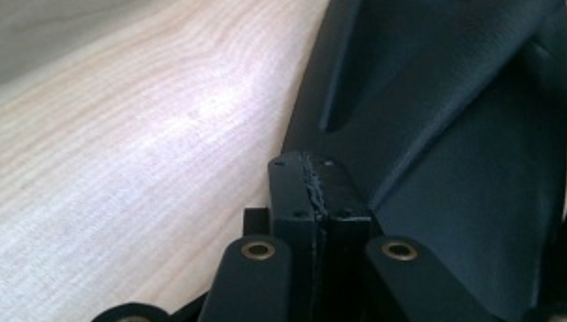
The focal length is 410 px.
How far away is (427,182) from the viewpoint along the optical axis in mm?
169

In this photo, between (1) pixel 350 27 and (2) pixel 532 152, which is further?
(2) pixel 532 152

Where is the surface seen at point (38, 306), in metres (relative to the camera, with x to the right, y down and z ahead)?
(-0.070, 0.042, 0.110)

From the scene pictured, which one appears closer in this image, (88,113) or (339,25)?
(88,113)

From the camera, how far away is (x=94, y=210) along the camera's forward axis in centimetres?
12.4

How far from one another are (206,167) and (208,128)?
1.5 centimetres

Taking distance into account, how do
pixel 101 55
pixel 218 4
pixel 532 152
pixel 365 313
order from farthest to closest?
pixel 532 152, pixel 218 4, pixel 101 55, pixel 365 313

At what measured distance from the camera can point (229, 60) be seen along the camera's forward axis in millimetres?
160

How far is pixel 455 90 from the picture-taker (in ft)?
0.401

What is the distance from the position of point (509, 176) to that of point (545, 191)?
19 millimetres

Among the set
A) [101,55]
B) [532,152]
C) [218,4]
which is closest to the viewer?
[101,55]

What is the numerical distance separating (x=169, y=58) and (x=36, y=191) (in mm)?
66

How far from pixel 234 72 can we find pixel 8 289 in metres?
0.105

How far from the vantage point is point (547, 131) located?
199 mm

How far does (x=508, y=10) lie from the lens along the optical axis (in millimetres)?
133

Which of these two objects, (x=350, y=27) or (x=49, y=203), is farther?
(x=350, y=27)

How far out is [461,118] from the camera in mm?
184

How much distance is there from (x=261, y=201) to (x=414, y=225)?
6.2 centimetres

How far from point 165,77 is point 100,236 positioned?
0.062 meters

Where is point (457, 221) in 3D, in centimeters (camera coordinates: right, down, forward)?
(7.1, 2.5, 16.8)

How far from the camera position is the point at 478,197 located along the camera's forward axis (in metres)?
0.175

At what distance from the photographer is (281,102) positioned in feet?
0.528

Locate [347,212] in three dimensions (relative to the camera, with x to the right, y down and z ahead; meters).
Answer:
(0.013, 0.010, 0.082)
